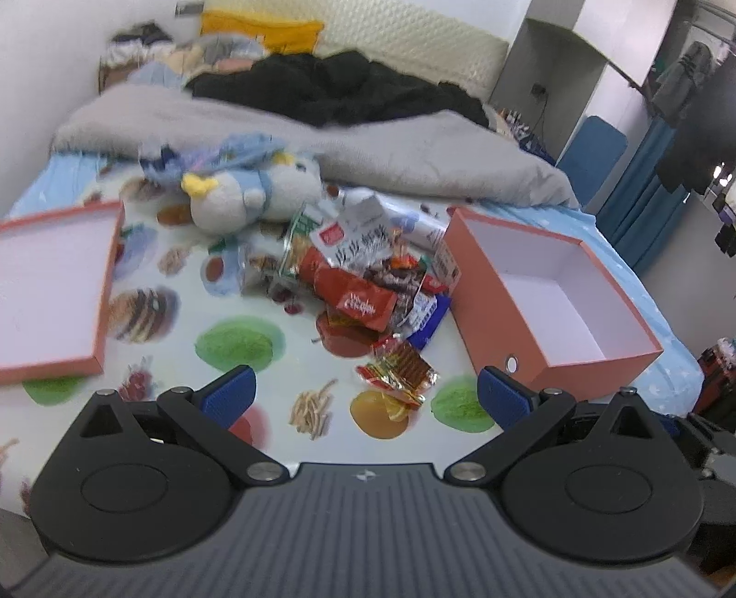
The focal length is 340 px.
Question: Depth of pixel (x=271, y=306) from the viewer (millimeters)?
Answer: 445 mm

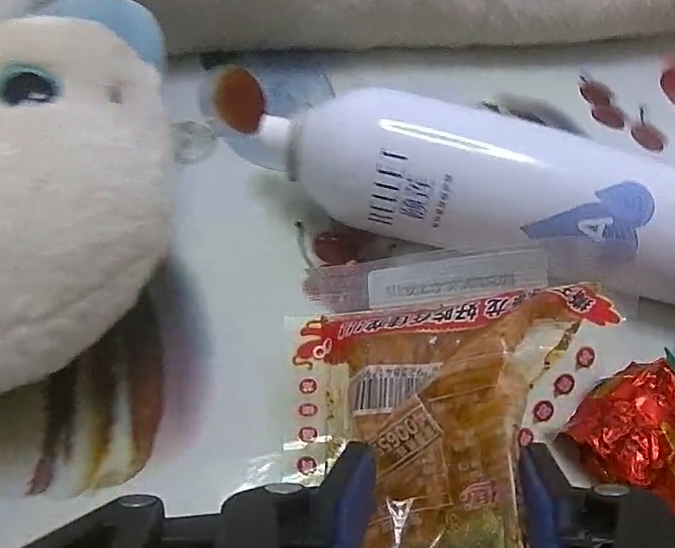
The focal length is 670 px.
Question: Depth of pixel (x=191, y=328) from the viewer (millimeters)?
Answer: 246 mm

